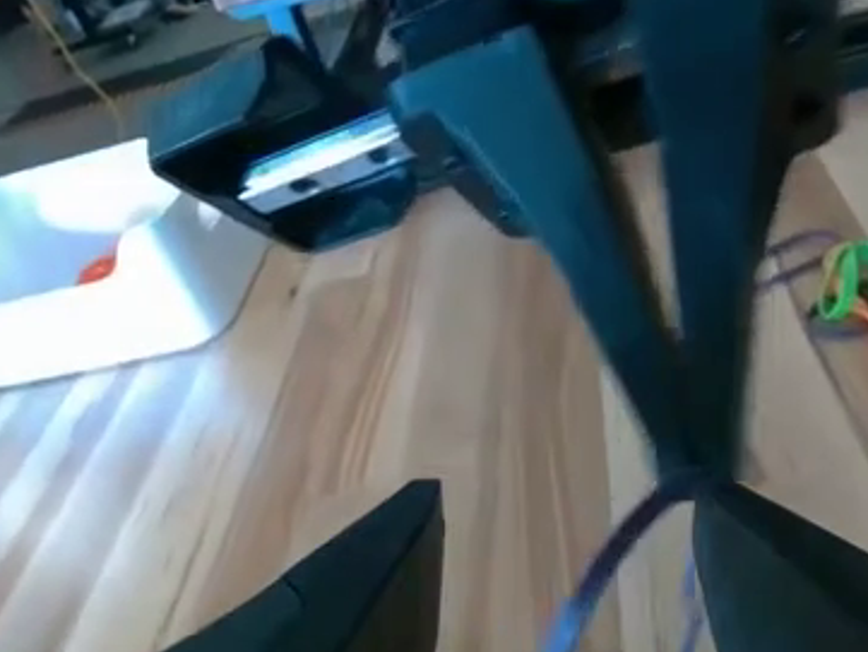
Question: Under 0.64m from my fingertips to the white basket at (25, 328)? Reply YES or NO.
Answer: YES

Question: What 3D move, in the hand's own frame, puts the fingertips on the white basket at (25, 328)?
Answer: left: 0.284m, down: 0.065m, forward: 0.323m

